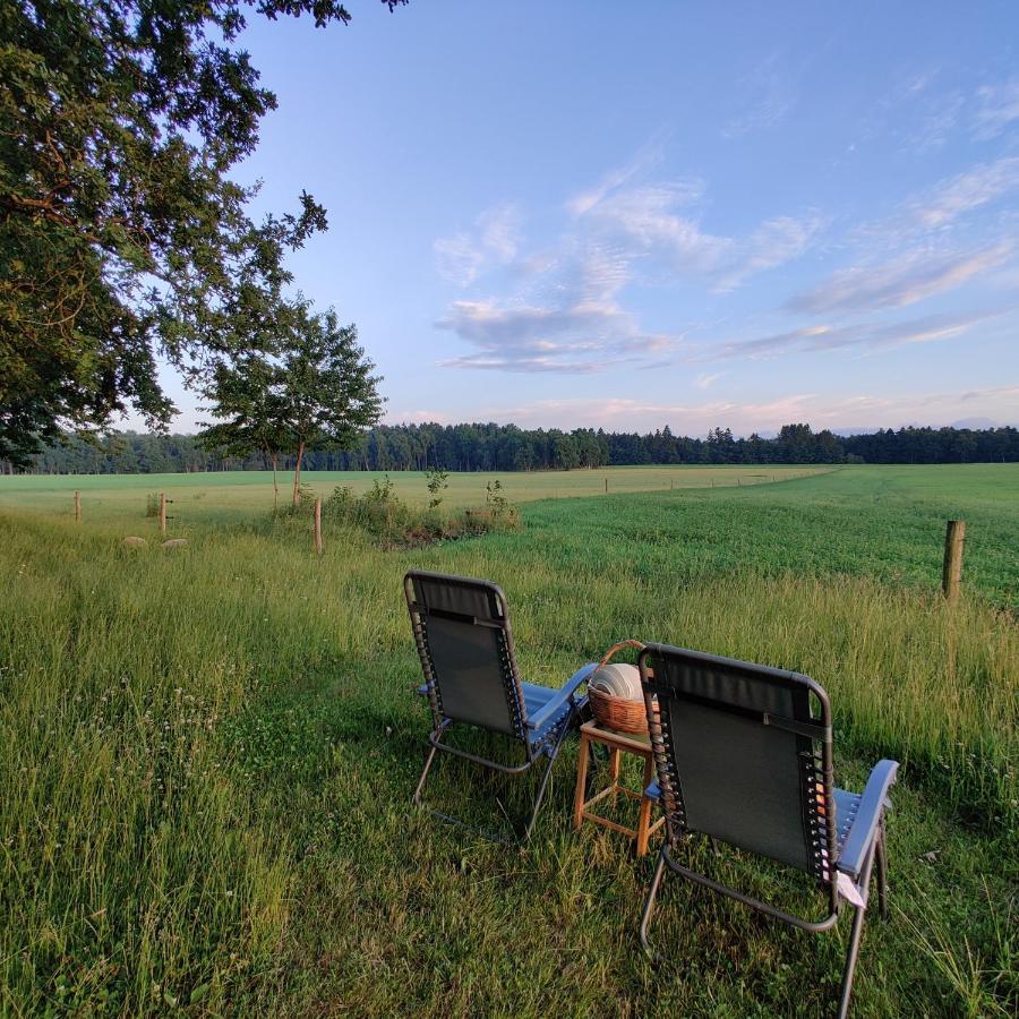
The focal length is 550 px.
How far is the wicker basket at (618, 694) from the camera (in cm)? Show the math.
Opposite edges: (628, 639), (633, 735)
Actual span ≈ 41.6 cm
Span in the image = sqrt((633 - 628)^2 + (735 - 639)^2) = 96 px
Distance from the camera = focal length * actual span / span in the image = 550 * 41.6 / 96 = 238.3 cm
